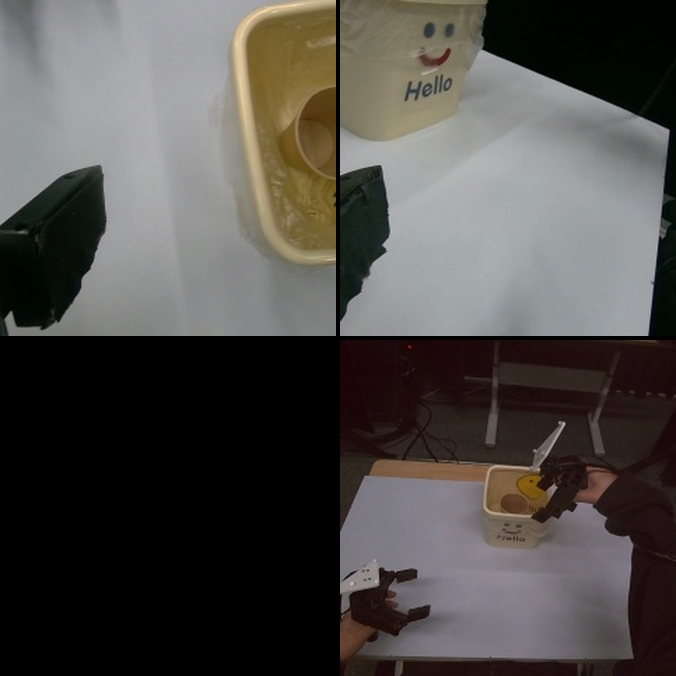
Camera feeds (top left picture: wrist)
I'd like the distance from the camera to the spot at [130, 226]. About 31.8 centimetres from the camera.
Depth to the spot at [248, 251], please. Roughly 30.4 centimetres.
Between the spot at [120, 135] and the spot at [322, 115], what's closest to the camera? The spot at [322, 115] is nearer the lens.
